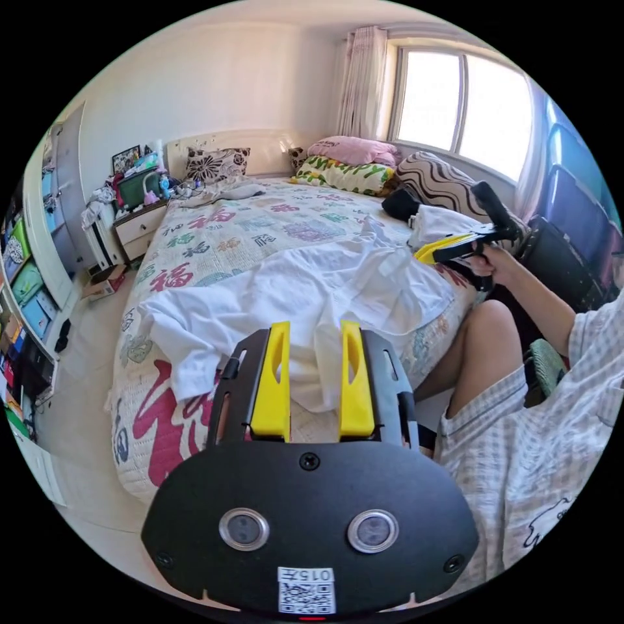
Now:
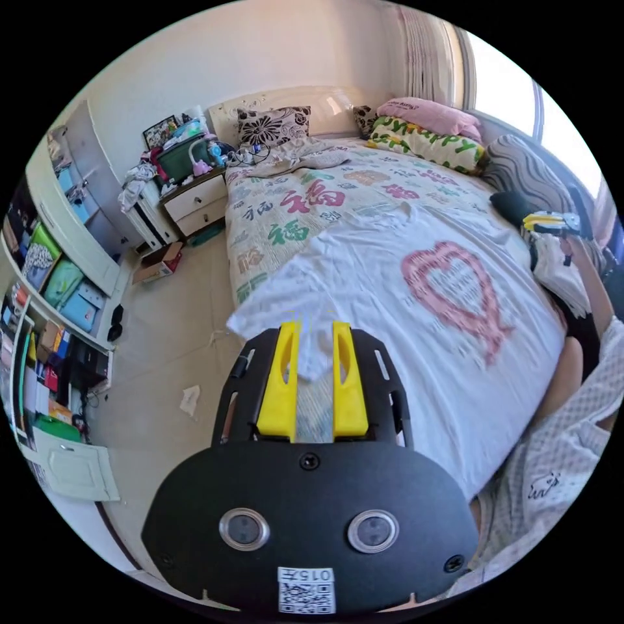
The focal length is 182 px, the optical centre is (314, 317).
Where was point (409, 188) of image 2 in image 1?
[295, 206]
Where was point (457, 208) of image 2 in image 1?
[334, 213]
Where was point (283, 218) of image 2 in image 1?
[183, 233]
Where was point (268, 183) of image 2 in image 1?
[192, 212]
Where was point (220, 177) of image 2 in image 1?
[163, 208]
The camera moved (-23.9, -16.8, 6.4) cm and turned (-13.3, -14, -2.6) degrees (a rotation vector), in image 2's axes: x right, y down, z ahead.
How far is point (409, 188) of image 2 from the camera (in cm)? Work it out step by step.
In image 1: (295, 206)
Lens distortion: too large to triangulate
Depth: about 50.9 cm
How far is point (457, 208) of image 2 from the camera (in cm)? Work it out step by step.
In image 1: (334, 213)
Lens distortion: too large to triangulate
Depth: about 43.0 cm
